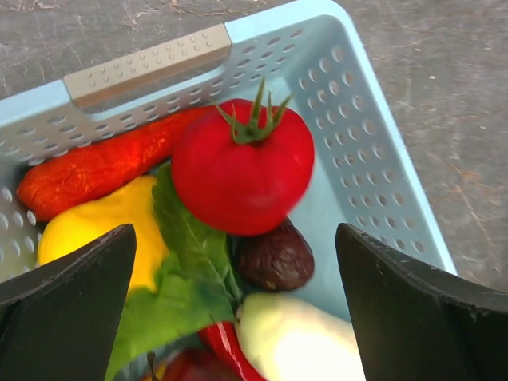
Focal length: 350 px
**Which way, right or left in the camera's view, would the glossy round red toy tomato near x=243, y=157 move if kicked on the side turned toward the carrot?
(A) left (B) right**
B

**To blur out the carrot for privacy, which half of the image should I blur, left or right?
(A) right (B) left**
B

